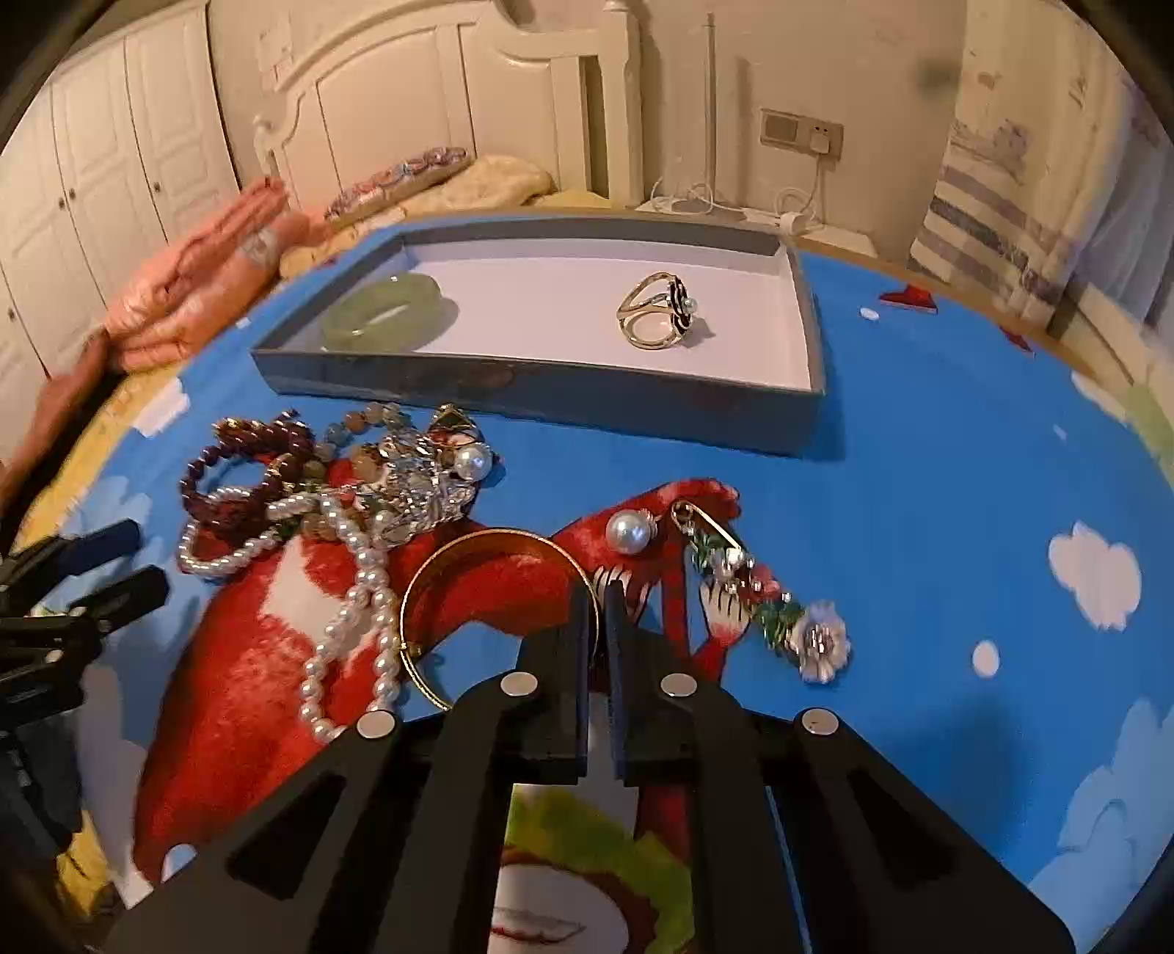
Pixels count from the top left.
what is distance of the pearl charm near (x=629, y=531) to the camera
Roughly 5.4 inches from the viewpoint.
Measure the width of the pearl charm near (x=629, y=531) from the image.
Approximately 0.6 inches.
